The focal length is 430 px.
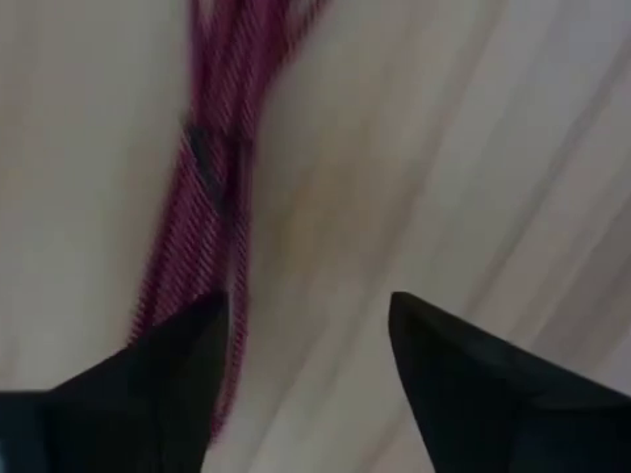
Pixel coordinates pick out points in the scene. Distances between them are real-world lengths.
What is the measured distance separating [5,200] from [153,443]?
91mm

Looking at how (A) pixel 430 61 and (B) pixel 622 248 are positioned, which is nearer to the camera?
(A) pixel 430 61

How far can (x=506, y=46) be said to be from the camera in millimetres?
111

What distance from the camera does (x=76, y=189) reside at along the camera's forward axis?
10.9 centimetres

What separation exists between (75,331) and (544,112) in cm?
14.6

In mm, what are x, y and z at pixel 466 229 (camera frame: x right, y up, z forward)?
(42, 2, 124)

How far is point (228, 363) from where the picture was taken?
0.128 metres

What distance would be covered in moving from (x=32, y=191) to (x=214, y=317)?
0.219 ft

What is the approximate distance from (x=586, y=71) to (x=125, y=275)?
0.135 metres

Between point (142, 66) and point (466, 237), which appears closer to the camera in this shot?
point (142, 66)

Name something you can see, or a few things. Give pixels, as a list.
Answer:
- maroon cable (205, 197)

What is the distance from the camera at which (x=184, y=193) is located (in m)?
0.111

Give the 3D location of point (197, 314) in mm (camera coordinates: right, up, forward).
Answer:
(-24, -16, 86)

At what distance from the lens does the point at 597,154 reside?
0.122 metres

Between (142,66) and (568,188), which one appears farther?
(568,188)

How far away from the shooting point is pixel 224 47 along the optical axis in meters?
0.102

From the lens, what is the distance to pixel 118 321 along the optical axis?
122mm

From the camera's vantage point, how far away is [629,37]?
11.4 centimetres
